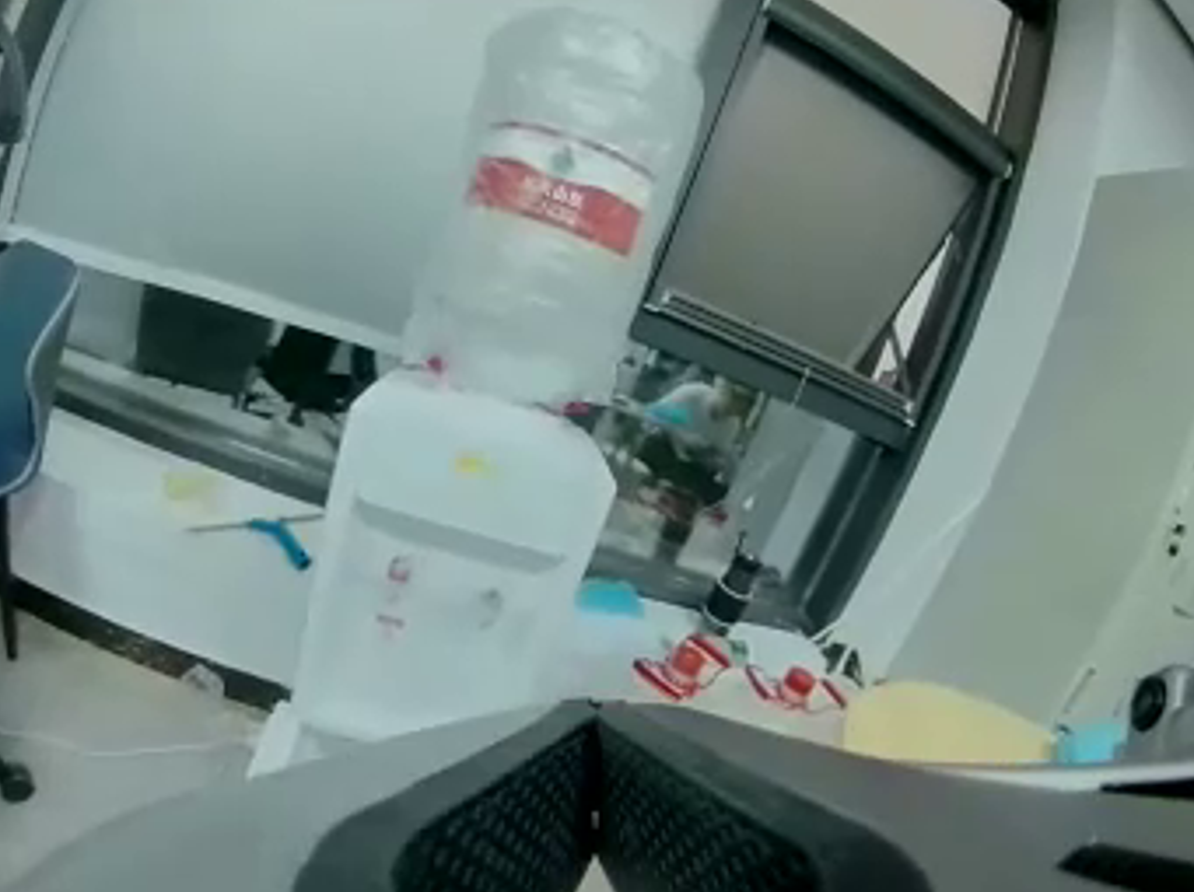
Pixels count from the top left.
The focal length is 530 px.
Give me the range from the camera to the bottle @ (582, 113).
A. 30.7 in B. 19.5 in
B. 19.5 in
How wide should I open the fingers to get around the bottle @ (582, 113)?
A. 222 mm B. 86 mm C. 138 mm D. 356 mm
A. 222 mm
